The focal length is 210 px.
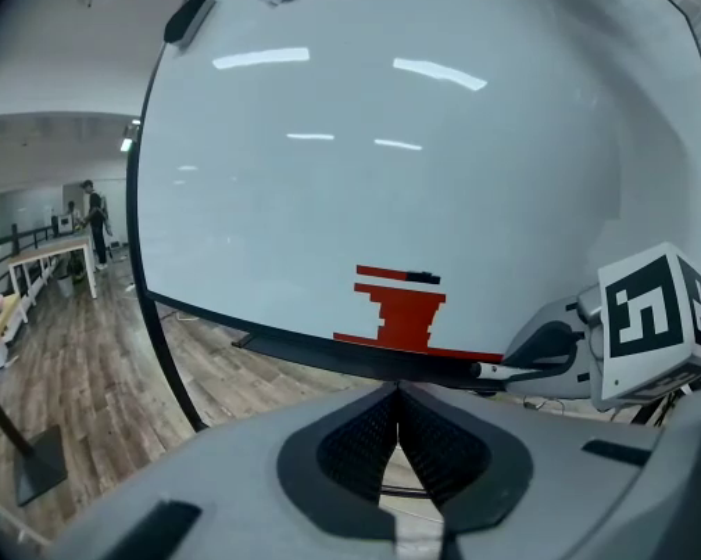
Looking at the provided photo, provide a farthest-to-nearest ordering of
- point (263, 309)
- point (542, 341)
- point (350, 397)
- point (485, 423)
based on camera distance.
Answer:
point (263, 309) > point (542, 341) > point (350, 397) > point (485, 423)

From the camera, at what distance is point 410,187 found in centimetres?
19.7

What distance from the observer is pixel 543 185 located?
15.2 centimetres

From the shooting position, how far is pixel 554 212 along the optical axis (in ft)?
0.51

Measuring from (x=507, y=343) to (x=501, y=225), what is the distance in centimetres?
14.7

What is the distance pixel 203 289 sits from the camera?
1.048 ft

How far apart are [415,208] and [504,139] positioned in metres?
0.12

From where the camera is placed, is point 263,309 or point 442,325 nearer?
point 442,325

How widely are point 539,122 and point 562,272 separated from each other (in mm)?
174

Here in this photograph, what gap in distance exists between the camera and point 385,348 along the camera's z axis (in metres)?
0.26

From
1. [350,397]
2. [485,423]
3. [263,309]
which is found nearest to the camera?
[485,423]

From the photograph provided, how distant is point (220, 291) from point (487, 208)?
1.237 ft

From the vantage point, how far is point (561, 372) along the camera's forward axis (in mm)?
120

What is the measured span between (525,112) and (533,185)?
82 millimetres

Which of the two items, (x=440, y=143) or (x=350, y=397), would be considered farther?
(x=440, y=143)

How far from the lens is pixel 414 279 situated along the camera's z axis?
222 millimetres

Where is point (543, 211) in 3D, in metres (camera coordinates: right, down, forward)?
(0.202, -0.075, 0.160)

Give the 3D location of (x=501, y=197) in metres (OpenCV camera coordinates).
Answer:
(0.152, -0.087, 0.171)

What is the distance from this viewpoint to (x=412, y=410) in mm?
86

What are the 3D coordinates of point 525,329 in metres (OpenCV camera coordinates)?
(0.186, 0.055, 0.175)

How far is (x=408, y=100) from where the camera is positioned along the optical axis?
17.1cm

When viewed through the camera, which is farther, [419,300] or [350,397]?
[419,300]

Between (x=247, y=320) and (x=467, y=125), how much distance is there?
37.6 centimetres
